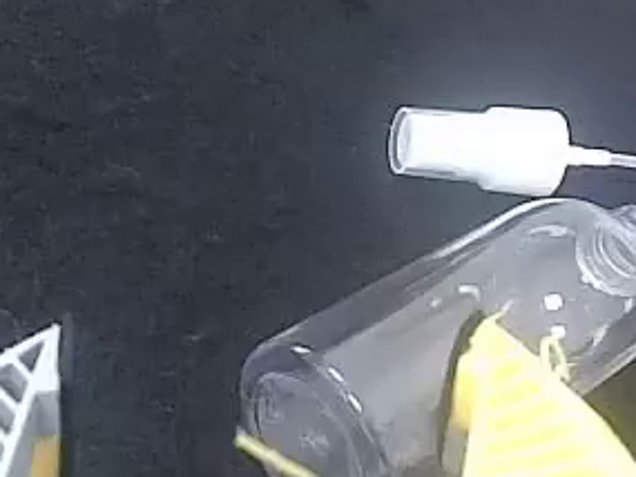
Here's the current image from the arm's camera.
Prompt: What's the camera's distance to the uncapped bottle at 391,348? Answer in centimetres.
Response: Roughly 18.6 centimetres from the viewpoint.

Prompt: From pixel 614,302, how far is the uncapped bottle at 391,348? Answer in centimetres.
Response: Close to 5.9 centimetres.

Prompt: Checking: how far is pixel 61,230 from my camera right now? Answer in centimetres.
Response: Depth: 22.3 centimetres.

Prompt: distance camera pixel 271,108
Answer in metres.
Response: That's 0.267 metres.

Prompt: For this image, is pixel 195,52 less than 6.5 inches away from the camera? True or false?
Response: False

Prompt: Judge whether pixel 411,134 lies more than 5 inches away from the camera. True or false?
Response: True

